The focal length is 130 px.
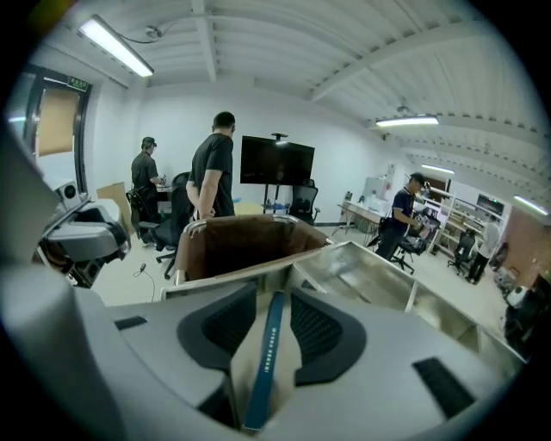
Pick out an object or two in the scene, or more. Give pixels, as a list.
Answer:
- thin flat box [265, 363]

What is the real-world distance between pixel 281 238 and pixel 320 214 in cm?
260.2

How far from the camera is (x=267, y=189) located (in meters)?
2.417

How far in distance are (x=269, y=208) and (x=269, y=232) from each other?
184.4cm

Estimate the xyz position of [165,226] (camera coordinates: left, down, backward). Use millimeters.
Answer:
(1304, 74, -1302)

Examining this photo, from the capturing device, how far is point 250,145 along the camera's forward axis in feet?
5.974

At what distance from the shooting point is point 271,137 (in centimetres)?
205.6

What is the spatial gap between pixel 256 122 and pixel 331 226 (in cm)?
278.8

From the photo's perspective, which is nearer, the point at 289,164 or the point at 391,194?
the point at 289,164

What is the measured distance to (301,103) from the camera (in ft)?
6.201

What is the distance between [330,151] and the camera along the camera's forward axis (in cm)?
238.4

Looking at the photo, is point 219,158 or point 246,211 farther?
point 246,211

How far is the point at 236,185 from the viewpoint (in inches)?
89.62

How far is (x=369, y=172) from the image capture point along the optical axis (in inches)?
111.27

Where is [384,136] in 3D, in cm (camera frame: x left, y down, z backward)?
(-292.3, -222.4, -251.0)

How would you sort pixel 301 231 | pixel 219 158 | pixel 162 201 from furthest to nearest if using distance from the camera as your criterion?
pixel 162 201 → pixel 219 158 → pixel 301 231

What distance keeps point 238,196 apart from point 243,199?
109 millimetres

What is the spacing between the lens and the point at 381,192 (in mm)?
2599
